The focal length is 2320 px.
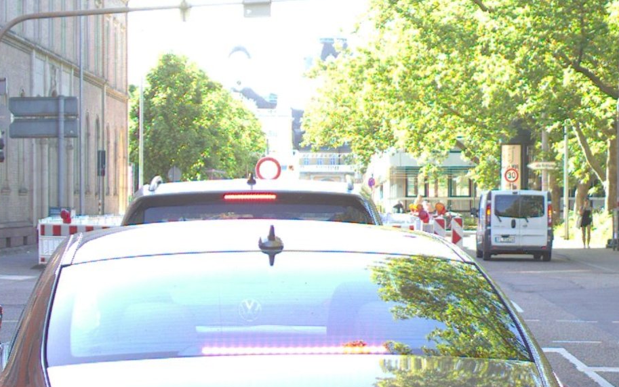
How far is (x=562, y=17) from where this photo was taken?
217 ft

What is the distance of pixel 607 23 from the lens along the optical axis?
65719 mm

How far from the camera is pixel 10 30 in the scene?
194ft

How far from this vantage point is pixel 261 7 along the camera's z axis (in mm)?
47901

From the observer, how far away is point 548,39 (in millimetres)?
69065

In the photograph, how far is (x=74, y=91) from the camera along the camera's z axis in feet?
238

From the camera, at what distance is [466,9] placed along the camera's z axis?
7407cm

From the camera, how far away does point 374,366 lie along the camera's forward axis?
243 inches
